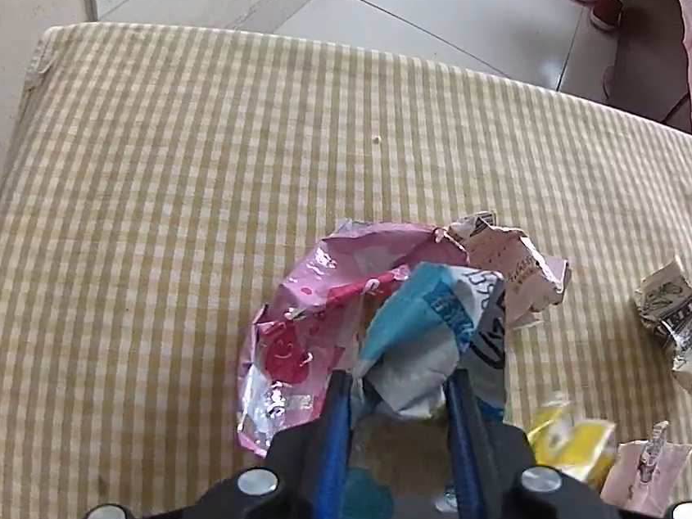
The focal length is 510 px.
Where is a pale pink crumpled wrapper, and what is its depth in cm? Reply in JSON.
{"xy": [520, 258], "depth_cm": 24.7}
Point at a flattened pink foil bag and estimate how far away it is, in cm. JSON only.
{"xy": [295, 352], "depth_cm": 19.2}
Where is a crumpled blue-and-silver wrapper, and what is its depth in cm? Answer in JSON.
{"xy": [438, 336], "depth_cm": 12.0}
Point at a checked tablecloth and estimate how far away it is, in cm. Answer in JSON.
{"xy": [143, 205], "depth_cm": 23.5}
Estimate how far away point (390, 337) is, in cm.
12.1
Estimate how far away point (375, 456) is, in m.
0.118
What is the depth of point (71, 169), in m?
0.231
